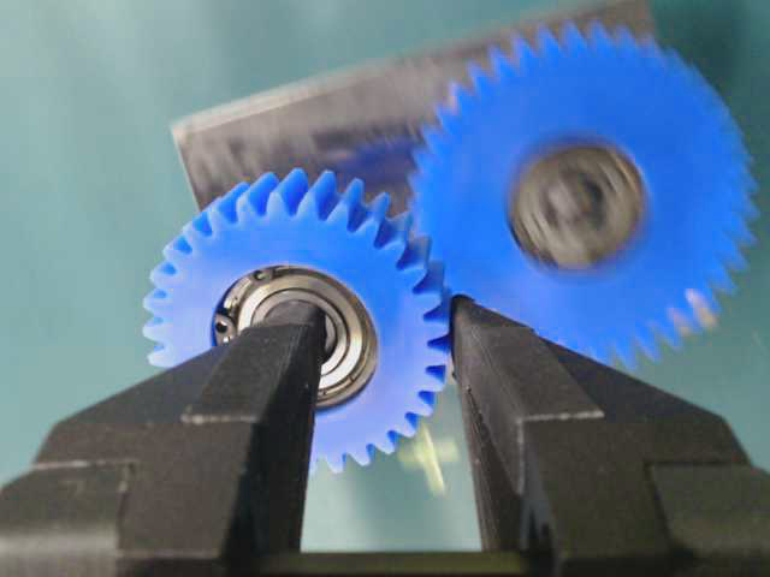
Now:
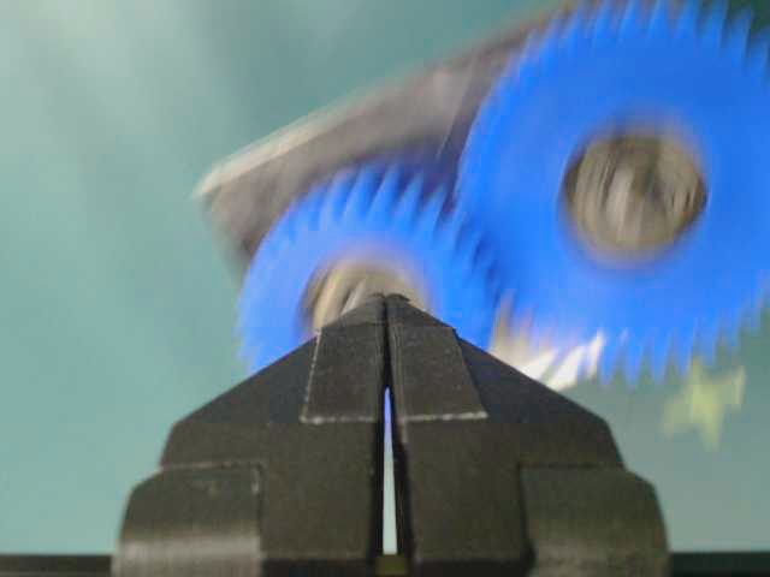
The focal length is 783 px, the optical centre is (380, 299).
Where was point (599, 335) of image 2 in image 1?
hidden
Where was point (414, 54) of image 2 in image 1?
[390, 47]
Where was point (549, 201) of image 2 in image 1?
[496, 207]
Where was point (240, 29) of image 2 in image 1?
out of view
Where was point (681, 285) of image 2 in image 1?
[613, 302]
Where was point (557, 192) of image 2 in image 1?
[505, 199]
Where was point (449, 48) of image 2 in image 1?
[425, 46]
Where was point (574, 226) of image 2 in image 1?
[518, 234]
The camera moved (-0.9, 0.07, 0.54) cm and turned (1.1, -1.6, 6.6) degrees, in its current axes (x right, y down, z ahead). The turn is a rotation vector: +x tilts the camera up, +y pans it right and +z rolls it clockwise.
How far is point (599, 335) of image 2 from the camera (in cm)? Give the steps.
In image 1: hidden, so can't triangulate
Depth by eye: about 19.4 cm
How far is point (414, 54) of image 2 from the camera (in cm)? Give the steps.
In image 1: (390, 47)
Lens distortion: small
Without the rotation = (390, 47) rotated by (-1.1, 1.6, -6.6) degrees = (384, 63)
Disparity in x = 384 - 414 = -30 px
Pixels from centre = 384 - 380 = 4 px
Depth = (focal length * move right - pixels from centre * move ahead) / disparity = (783 * (-0.9) - 4 * 0.54) / (-30) = (-704.7 - 2.16) / (-30) = -706.86 / (-30) = 23.6 cm
